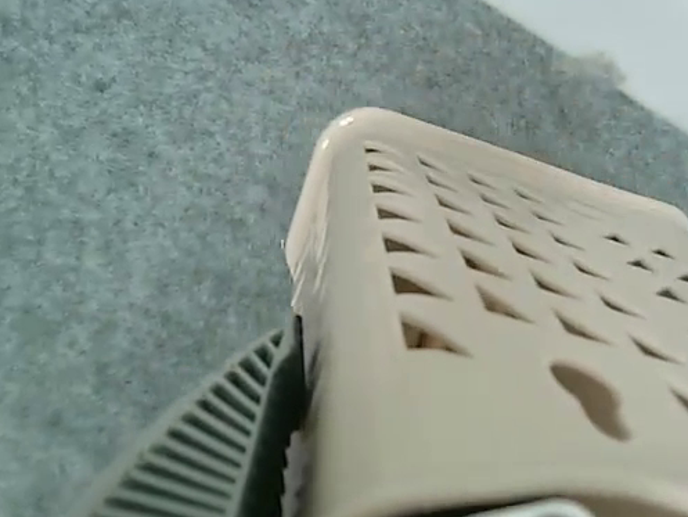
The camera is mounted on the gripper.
How far is the surface at x=197, y=341 from where the picture was taken?
a. 13.4cm
b. 38.4cm
c. 22.7cm
d. 65.2cm
c
Check whether the distance from the camera to the surface at x=61, y=197 is below 12cm.
a. Yes
b. No
b
Estimate, in the real 3D scene, the distance from the surface at x=187, y=312 to the surface at x=208, y=114.
a. 7.4cm
b. 1.8cm
c. 3.6cm
a
Is the surface at x=187, y=312 at less than 15cm from the camera?
a. Yes
b. No
b
How far from the camera would you say the surface at x=86, y=356 is?
a. 22.0cm
b. 47.6cm
a
